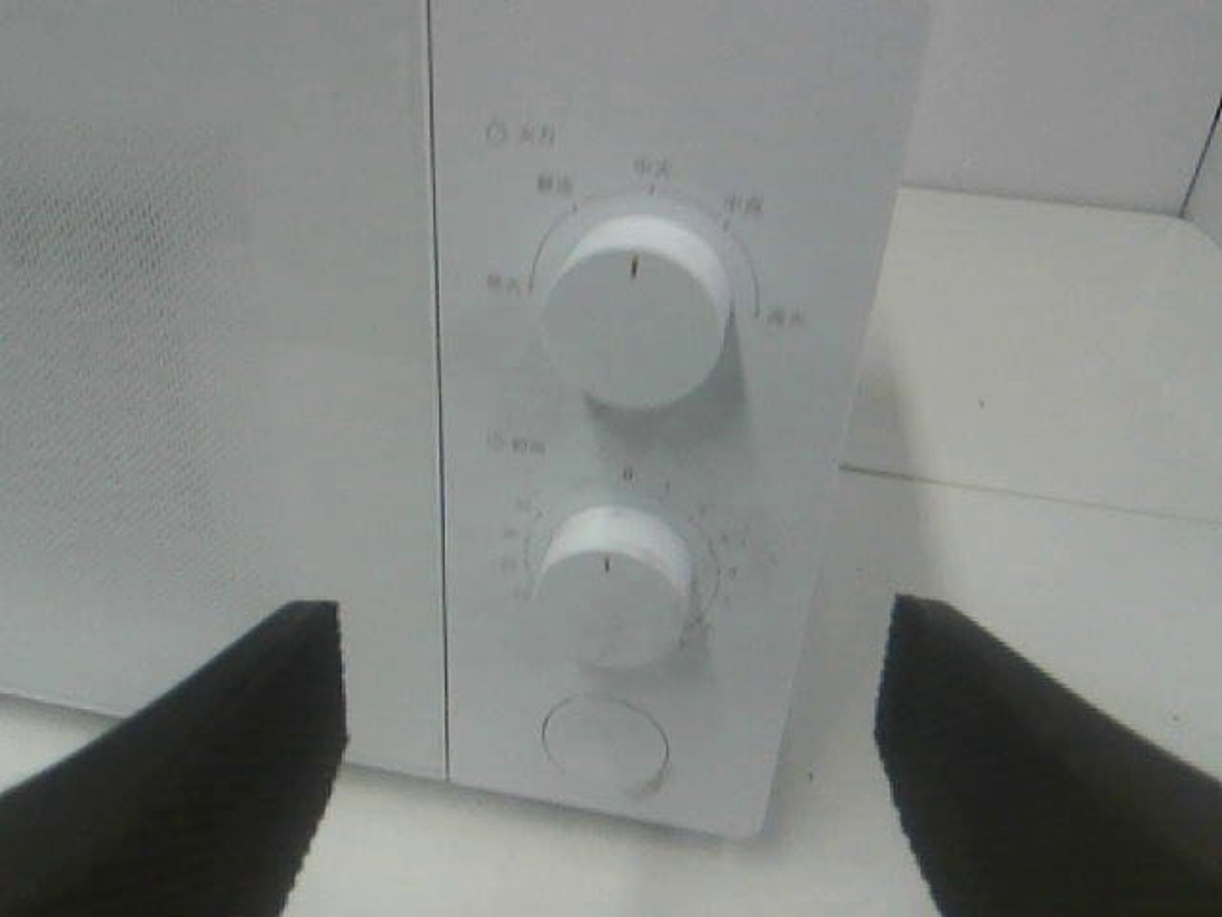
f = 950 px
What depth would a depth sensor at the camera report for the round button? No need to be exact.
0.27 meters

How wide must the gripper open to fit around the round button? No need to be exact.
0.04 meters

